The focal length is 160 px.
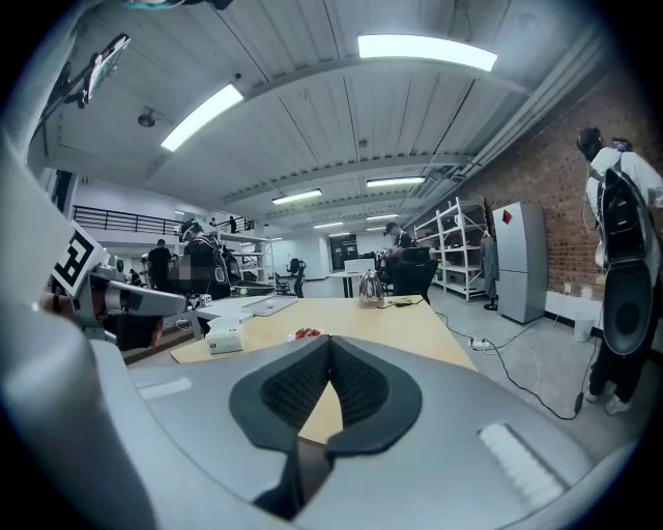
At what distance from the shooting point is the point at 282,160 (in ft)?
7.949

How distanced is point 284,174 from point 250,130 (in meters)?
1.288

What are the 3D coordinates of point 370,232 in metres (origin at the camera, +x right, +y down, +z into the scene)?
(1.353, -0.960, 5.435)

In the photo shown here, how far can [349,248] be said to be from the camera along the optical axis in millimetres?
5520

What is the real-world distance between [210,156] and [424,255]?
3.263 metres

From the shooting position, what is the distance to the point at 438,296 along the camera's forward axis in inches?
120.44

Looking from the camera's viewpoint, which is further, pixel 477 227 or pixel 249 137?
pixel 477 227

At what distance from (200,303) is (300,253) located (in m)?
4.436

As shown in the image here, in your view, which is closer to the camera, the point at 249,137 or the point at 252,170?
the point at 249,137

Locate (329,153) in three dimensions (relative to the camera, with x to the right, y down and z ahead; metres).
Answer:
(-0.042, -1.818, 2.392)

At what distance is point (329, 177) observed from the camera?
2.905 metres

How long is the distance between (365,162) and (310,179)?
1.109 meters

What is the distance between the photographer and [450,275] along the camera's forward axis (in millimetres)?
3689

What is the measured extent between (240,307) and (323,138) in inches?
96.08

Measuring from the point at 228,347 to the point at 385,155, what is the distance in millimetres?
3318

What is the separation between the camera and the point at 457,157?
2231 mm

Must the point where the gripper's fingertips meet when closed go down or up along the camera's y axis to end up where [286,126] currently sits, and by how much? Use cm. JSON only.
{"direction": "up", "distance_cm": 182.4}

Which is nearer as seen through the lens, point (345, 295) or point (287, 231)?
point (345, 295)

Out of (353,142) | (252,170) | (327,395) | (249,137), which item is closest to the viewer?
(327,395)

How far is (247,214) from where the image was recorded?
427.3 cm

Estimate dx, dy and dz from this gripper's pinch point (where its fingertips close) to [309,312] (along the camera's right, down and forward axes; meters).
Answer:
(-0.135, 0.272, 0.818)

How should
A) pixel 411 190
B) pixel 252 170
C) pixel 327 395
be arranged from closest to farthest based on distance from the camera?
pixel 327 395 < pixel 252 170 < pixel 411 190

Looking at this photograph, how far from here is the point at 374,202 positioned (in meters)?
4.428

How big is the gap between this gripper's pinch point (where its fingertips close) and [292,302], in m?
1.112

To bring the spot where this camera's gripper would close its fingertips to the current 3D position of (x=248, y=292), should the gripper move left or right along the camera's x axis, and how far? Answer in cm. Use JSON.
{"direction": "left", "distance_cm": 84.3}

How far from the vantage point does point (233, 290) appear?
1469 mm

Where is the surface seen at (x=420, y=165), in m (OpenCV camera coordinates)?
(1.647, -1.772, 2.451)
